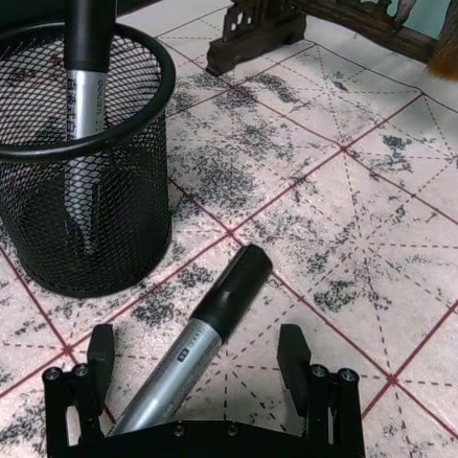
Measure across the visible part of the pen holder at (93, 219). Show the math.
Physical size ≈ 12.2 cm
Edges: (47, 289), (54, 23)
Apparent size = √((54 − 47)² + (289 − 23)²) = 266 px
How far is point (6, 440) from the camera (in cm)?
15.7
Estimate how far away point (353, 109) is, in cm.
28.8
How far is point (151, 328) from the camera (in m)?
0.187
